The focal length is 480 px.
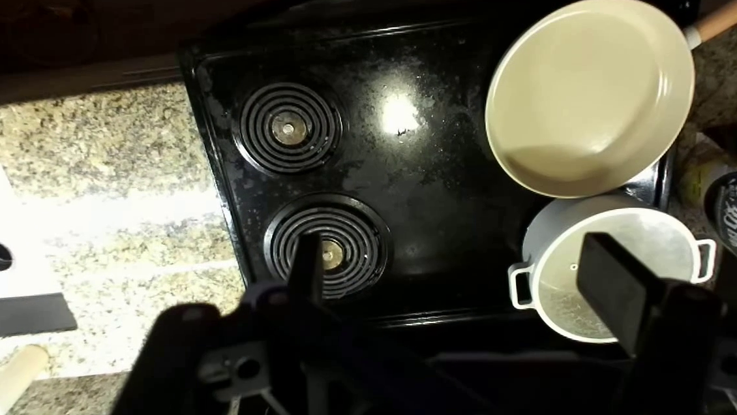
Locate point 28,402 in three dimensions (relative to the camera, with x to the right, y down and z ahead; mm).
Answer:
(-692, 398, 971)

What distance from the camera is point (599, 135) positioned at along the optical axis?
29.92 inches

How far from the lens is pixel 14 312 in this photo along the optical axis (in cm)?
104.8

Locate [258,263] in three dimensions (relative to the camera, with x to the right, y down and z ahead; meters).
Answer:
(-0.198, 0.102, 0.860)

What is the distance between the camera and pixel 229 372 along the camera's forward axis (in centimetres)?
11.2

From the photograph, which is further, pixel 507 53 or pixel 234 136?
pixel 234 136

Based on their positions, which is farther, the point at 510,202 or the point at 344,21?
the point at 510,202

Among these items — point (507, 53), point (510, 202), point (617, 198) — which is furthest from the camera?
point (510, 202)

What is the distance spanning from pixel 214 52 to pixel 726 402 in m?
0.899

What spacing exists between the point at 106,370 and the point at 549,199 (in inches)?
37.91

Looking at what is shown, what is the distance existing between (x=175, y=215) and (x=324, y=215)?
28.2cm

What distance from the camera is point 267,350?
11.3 centimetres

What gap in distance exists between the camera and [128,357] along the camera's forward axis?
1009 millimetres

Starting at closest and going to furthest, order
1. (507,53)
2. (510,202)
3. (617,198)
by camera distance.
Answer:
(507,53)
(617,198)
(510,202)

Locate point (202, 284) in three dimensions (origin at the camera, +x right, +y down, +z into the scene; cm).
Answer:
(-32.3, 15.1, 93.0)

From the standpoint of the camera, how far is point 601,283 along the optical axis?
0.148m

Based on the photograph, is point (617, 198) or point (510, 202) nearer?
point (617, 198)

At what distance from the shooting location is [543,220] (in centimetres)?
77.6

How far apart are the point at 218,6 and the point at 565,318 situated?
131.4cm

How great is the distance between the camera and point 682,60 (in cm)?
66.1

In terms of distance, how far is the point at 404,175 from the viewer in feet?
2.587

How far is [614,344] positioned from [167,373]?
0.891 m

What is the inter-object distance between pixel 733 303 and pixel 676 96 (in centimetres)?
44.4
